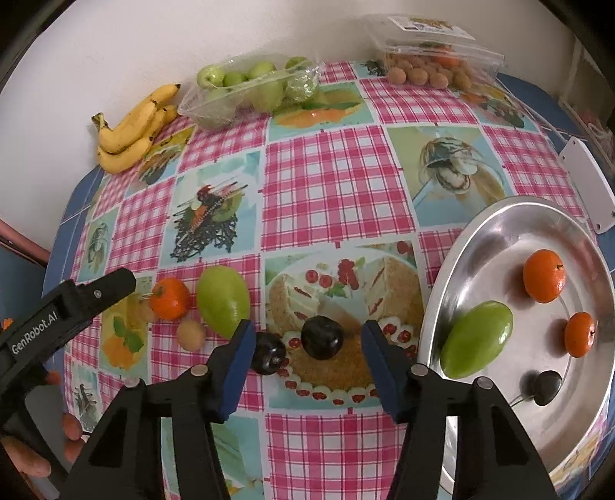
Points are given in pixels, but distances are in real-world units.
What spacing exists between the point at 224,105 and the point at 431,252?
0.866 feet

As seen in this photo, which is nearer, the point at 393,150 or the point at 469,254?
the point at 469,254

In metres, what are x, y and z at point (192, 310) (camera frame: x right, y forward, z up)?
(-0.098, 0.186, -0.040)

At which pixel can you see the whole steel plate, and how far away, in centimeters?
(500, 215), 12.0 centimeters

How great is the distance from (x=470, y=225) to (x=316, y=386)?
14.7 centimetres

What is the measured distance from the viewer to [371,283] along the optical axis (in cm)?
15.9

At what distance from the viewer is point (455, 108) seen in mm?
191

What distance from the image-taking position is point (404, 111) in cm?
20.2

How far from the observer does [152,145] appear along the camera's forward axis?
12.51 inches

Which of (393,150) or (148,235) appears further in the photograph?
(148,235)

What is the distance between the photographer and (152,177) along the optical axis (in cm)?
26.9

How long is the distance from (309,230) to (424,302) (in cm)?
10.2

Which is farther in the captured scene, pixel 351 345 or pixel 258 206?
pixel 258 206

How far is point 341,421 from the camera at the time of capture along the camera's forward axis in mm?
133

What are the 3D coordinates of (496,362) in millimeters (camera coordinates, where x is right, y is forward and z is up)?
(136, 116, -70)

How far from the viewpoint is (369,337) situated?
9.8 cm

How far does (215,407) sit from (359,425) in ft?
0.37

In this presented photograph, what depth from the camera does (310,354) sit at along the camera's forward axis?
5.57 inches
